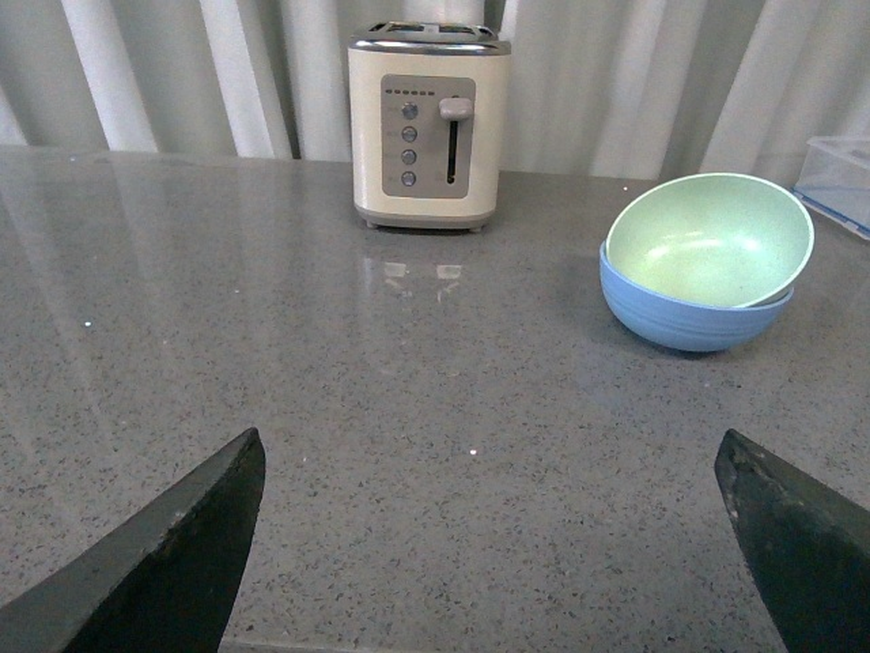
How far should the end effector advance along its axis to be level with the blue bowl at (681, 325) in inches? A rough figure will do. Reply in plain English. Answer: 10 in forward.
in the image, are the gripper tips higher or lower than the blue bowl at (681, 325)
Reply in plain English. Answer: In the image, the gripper tips appear lower than the blue bowl at (681, 325).
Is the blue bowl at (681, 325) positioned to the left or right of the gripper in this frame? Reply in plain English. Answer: Looks like right.
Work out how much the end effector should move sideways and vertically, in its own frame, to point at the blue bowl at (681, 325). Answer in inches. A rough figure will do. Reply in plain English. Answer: Move the gripper 7 in right and 5 in down.
